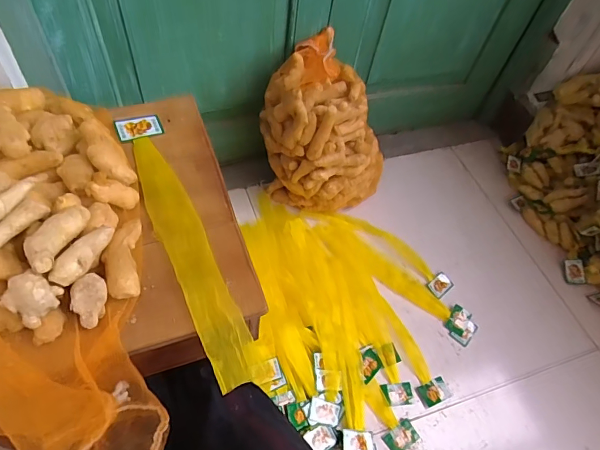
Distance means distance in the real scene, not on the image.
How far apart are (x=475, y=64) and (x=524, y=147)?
0.314 metres

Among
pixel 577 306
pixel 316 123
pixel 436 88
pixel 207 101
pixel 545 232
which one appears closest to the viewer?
pixel 316 123

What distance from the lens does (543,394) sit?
0.901 m

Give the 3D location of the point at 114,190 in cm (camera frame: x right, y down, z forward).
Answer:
(-21.5, -4.0, 47.6)

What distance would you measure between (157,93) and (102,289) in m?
0.595

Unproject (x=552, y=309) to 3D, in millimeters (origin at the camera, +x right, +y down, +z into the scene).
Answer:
(610, 204, 1048)

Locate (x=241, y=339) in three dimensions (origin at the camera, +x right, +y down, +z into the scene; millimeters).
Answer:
(-60, 116, 424)

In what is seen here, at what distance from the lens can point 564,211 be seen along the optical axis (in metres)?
1.213

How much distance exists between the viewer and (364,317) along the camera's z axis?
0.913 metres

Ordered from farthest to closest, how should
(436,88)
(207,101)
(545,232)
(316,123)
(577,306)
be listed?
(436,88)
(545,232)
(577,306)
(207,101)
(316,123)

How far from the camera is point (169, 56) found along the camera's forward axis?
0.829 m

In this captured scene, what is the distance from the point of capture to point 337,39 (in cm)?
100.6

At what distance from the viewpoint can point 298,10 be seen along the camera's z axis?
89.6 cm

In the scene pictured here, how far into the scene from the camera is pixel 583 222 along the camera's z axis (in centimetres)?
120.9

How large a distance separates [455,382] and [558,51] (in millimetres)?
1149

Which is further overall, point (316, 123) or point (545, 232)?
point (545, 232)

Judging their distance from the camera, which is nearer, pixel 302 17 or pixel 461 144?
pixel 302 17

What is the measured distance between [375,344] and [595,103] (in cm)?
105.6

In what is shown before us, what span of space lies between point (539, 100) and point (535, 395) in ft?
3.101

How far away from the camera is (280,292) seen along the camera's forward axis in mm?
886

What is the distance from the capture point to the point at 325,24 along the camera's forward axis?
0.953 meters

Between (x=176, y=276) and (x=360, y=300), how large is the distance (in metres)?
0.562

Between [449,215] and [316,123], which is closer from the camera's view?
[316,123]
